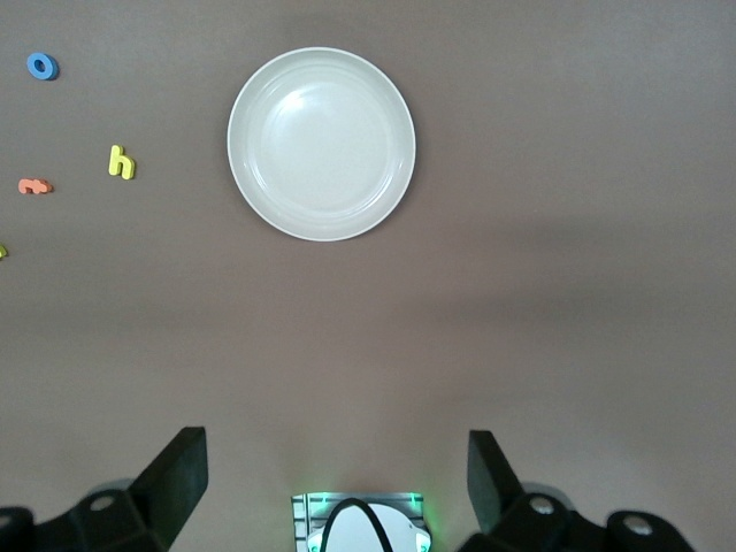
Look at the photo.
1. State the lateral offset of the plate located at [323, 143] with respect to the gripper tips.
left: 37 millimeters
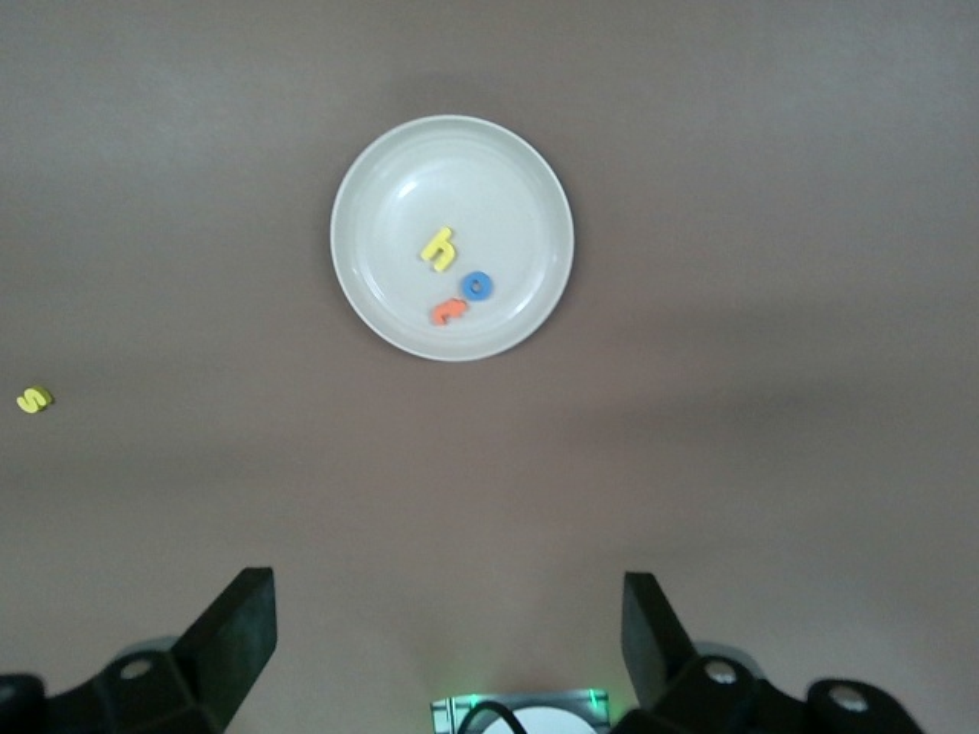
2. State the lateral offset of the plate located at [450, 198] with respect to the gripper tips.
left: 22 millimeters
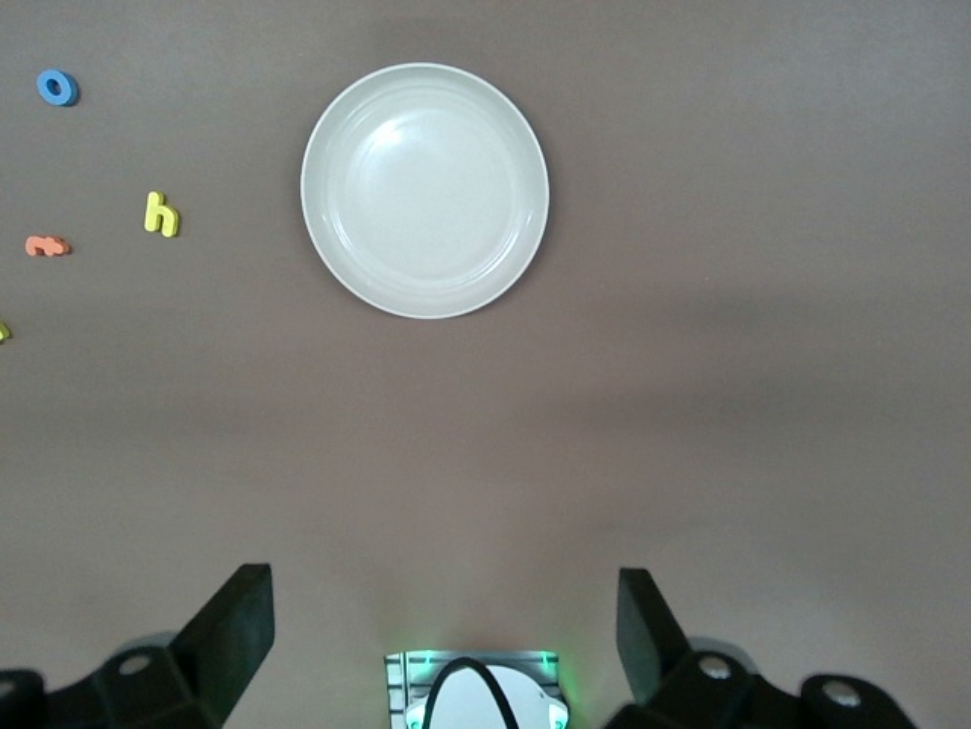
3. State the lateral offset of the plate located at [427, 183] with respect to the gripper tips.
left: 37 millimeters
